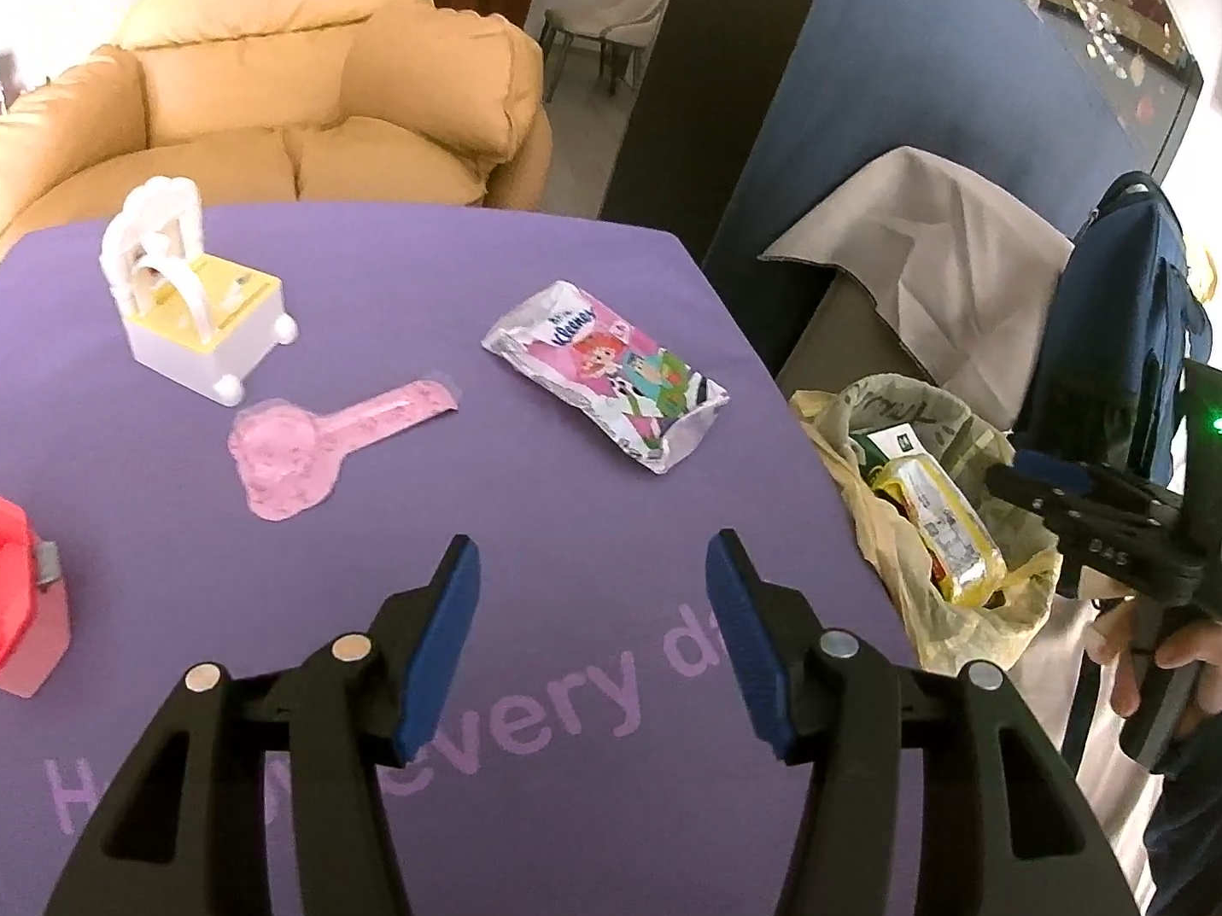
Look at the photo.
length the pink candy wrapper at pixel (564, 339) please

Around 4.3 inches long.

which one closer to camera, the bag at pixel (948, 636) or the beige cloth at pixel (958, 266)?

The bag is closer.

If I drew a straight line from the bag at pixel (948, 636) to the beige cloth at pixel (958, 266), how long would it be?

roughly 13.1 inches

